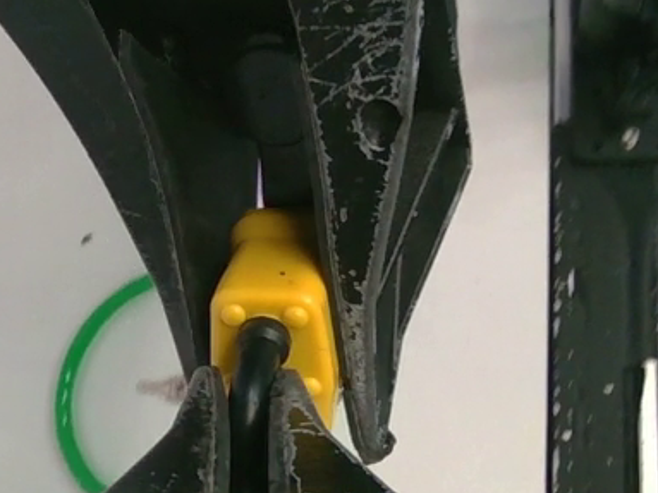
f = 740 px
<question>Which is nearest the camera out of the spot at pixel (619, 24) and the spot at pixel (279, 280)?</question>
<answer>The spot at pixel (279, 280)</answer>
<question>Which is nearest the camera out of the spot at pixel (368, 315) and the spot at pixel (488, 304)?</question>
<answer>The spot at pixel (368, 315)</answer>
<question>Which is nearest the camera out of the spot at pixel (631, 468) and the spot at pixel (127, 145)?</question>
<answer>The spot at pixel (127, 145)</answer>
<question>How far from the camera would you say the spot at pixel (629, 313) is?</question>
<answer>0.476 m</answer>
